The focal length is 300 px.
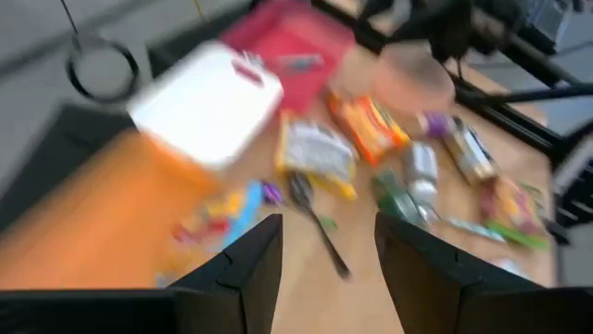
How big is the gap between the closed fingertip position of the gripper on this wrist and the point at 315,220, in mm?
356

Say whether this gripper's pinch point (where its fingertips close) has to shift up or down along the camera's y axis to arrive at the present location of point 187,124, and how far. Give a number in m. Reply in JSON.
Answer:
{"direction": "up", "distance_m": 0.080}

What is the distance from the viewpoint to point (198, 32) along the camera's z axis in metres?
0.989

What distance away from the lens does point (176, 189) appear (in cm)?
42.3

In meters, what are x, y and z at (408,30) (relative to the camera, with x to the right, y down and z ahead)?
(0.102, -0.131, 0.278)

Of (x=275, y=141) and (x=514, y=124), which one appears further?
(x=514, y=124)

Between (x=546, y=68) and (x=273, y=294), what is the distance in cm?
105.8

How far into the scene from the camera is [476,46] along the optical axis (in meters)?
0.303

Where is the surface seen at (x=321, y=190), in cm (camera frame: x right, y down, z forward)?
(3.8, 3.3, 49.1)

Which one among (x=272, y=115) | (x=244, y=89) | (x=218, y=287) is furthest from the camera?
(x=272, y=115)

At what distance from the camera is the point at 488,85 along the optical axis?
30.92 inches

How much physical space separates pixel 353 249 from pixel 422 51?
499 millimetres

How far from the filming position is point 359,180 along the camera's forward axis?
1.715 feet

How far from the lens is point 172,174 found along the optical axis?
432mm

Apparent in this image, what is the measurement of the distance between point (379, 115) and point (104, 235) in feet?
1.563

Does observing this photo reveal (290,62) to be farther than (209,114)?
Yes

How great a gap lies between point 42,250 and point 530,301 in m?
0.451

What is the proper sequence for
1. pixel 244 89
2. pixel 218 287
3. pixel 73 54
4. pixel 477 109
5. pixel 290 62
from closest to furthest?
pixel 218 287, pixel 244 89, pixel 290 62, pixel 477 109, pixel 73 54

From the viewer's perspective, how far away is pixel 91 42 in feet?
4.242

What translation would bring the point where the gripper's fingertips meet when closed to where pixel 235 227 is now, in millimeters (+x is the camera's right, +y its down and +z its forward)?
(-73, 38, 190)

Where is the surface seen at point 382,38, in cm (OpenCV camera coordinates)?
(20.7, -32.7, 74.1)

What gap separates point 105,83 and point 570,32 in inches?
73.61

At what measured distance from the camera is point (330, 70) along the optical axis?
64.5 cm

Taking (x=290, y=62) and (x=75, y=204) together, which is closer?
(x=75, y=204)

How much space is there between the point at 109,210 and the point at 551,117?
996mm

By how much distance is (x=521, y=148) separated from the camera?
0.705 m

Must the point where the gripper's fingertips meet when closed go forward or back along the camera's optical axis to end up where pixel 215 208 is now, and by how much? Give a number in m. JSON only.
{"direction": "forward", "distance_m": 0.214}
